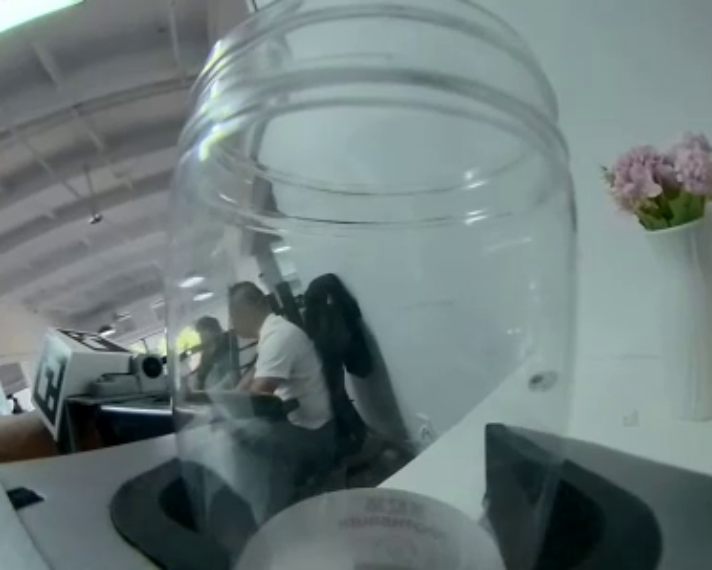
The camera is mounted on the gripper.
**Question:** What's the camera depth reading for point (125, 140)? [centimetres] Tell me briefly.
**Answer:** In camera coordinates, point (125, 140) has a depth of 257.2 centimetres.

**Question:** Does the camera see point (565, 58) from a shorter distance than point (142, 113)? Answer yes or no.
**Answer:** yes

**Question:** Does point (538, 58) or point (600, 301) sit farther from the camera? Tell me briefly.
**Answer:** Between point (538, 58) and point (600, 301), the more distant from the lens is point (600, 301).

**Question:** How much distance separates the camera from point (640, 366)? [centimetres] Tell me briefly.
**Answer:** In camera coordinates, point (640, 366) has a depth of 33.0 centimetres.

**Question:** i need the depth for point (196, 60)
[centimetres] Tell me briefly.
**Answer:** The camera is separated from point (196, 60) by 193.5 centimetres.

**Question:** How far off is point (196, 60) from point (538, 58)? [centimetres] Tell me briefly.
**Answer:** The real-world distance between point (538, 58) and point (196, 60) is approximately 280.6 centimetres.

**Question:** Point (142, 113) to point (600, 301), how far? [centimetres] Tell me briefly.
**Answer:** A straight line from point (142, 113) to point (600, 301) would be 376.2 centimetres long.

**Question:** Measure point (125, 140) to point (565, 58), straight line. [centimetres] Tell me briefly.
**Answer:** The direct distance between point (125, 140) and point (565, 58) works out to 390.7 centimetres.

